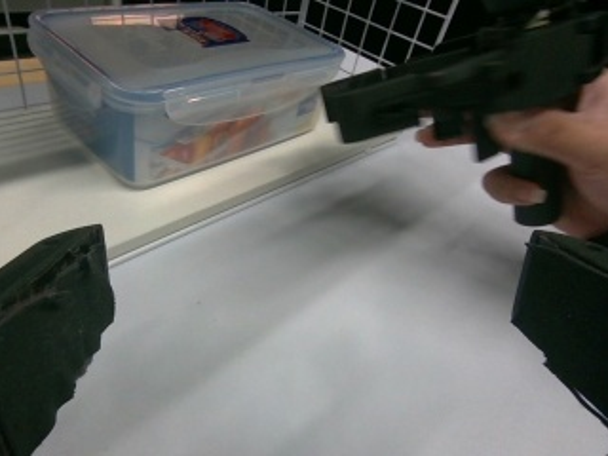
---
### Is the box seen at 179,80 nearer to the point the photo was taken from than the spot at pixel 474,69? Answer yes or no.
No

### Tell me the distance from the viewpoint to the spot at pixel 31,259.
It's roughly 2.7 inches from the lens.

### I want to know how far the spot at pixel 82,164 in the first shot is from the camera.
Maybe 10.0 inches.

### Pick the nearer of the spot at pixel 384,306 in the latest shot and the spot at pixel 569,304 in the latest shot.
The spot at pixel 569,304 in the latest shot.

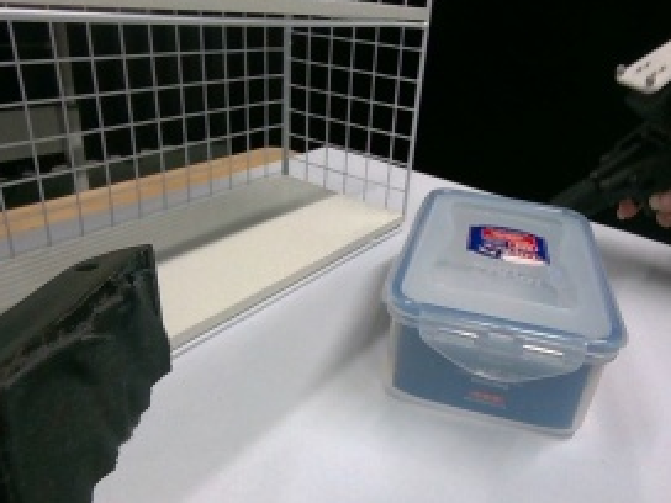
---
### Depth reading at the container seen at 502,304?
Approximately 11.1 inches.

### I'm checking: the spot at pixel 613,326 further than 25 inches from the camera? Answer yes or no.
No

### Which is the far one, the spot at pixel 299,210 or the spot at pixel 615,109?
It would be the spot at pixel 615,109.

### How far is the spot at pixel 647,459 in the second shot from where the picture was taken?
Somewhere near 10.7 inches.

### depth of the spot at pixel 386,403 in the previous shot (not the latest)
Approximately 7.9 inches.

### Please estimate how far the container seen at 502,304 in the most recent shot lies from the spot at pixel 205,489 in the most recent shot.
roughly 6.7 inches

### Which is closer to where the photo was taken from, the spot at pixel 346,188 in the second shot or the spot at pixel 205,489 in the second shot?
That's the spot at pixel 205,489 in the second shot.

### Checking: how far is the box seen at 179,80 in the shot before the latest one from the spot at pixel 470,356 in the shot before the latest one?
Roughly 8.8 inches in a straight line.

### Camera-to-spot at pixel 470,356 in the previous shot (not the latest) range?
The camera is 9.2 inches from the spot at pixel 470,356 in the previous shot (not the latest).

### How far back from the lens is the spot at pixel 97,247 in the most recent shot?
I'd say 16.5 inches.

